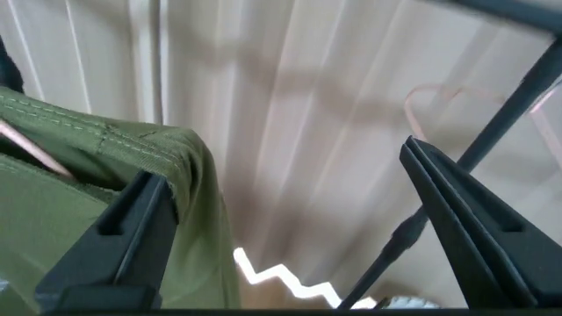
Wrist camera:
**Question:** Give me the range from the camera to pixel (x=337, y=17).
**Answer:** 47.8 centimetres

**Question:** Give me the range from the camera to pixel (x=498, y=181).
**Answer:** 66.2 centimetres

**Question:** What is the direct line distance between pixel (x=498, y=181) and pixel (x=337, y=17)?
**Answer:** 53.6 centimetres

